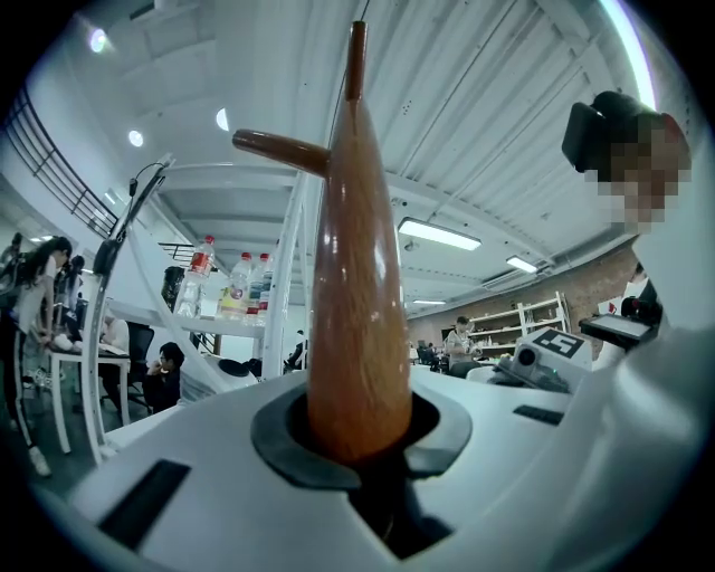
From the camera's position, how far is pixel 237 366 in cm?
78.9

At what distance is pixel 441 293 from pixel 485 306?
143.4 cm

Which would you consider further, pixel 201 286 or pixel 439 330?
pixel 439 330

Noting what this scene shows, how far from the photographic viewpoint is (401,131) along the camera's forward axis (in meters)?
1.056

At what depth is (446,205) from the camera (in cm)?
152.1

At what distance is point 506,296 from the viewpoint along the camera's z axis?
3.970 metres

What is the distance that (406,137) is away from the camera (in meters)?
1.110

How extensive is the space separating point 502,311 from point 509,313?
0.919 ft

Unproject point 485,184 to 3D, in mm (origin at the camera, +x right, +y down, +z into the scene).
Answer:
(1437, -1110, 1455)

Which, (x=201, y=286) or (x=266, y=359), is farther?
(x=201, y=286)

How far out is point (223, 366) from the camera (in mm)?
710

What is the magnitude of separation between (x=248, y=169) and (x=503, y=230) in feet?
9.668

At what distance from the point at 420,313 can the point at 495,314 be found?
2.545m

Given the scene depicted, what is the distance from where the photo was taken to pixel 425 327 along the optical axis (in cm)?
577.2

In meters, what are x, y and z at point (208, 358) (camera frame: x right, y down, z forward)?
(-0.812, 0.407, 0.698)

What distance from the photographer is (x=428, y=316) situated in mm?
5851

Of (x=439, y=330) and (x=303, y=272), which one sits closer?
(x=303, y=272)

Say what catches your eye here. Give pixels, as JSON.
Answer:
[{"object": "peg", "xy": [278, 152]}, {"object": "pole", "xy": [352, 279]}]
